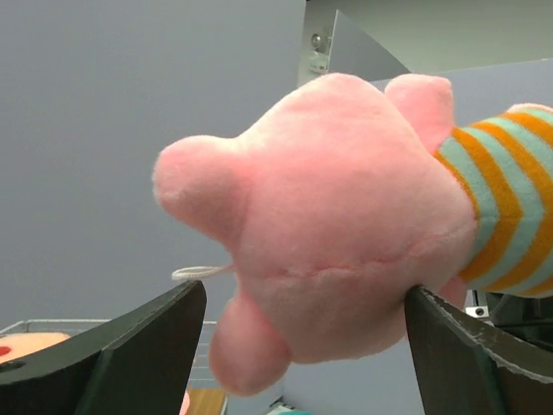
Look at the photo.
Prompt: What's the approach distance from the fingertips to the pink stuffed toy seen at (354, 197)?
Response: ~1.0 cm.

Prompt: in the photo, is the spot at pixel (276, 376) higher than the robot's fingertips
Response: No.

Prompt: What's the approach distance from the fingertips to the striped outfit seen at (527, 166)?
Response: ~4.0 cm.

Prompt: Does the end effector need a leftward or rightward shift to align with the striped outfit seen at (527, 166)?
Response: Right.

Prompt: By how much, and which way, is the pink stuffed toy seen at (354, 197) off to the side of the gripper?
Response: Right by 1.8 cm.

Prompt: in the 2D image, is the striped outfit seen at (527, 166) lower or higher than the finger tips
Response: Higher.

